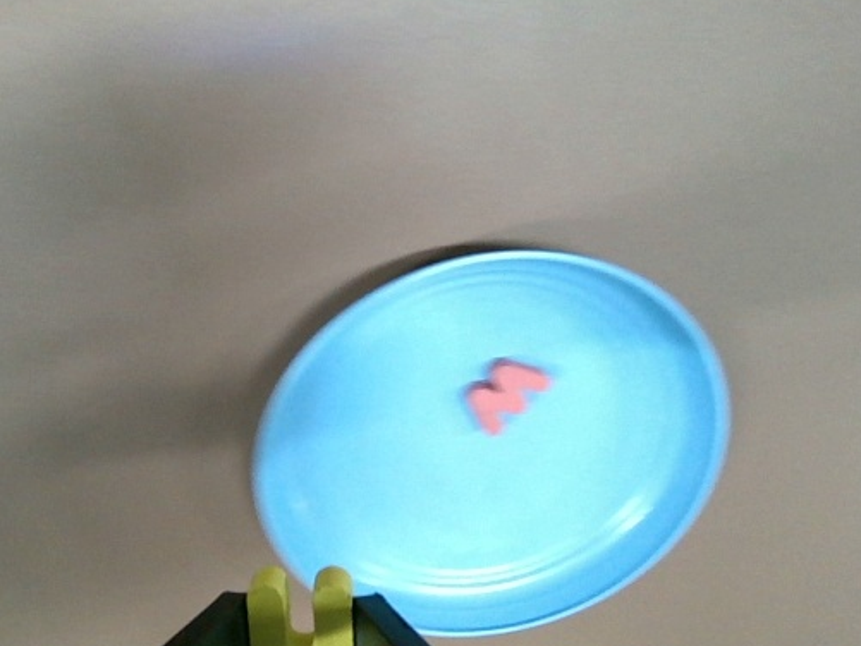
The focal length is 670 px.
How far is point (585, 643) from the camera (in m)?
0.374
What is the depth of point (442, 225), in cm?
25.4
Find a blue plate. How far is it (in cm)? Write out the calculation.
Pixel: (499, 437)
Edge pixels: (257, 501), (726, 384)
Size in pixels = √((726 − 257)² + (501 − 384)²) = 483 px
Actual size ≈ 19.8 cm
Distance from the camera = focal length × actual size / size in pixels = 670 × 19.8 / 483 = 27.5 cm
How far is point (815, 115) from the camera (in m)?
0.242
